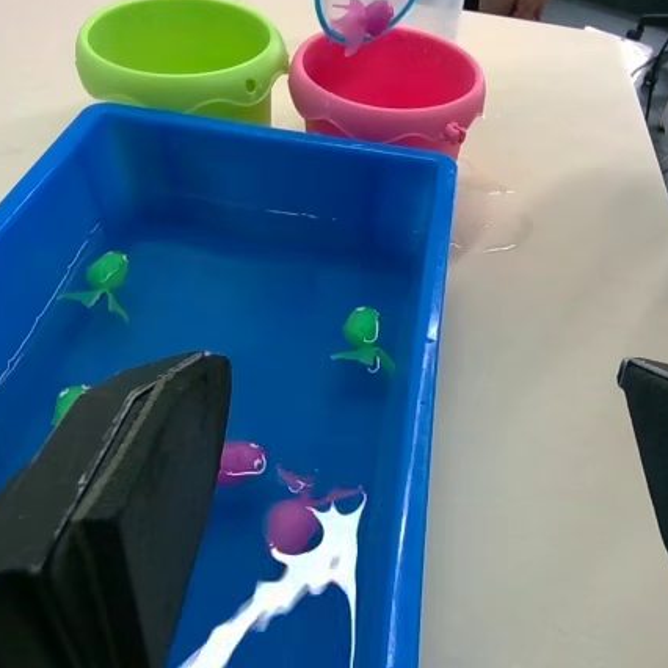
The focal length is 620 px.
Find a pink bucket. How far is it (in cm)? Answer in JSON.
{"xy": [410, 88], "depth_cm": 40.9}
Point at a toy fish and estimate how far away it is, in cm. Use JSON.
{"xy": [105, 273], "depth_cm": 30.0}
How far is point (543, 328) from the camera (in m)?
0.353
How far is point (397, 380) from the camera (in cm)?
26.7
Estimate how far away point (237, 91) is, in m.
0.343
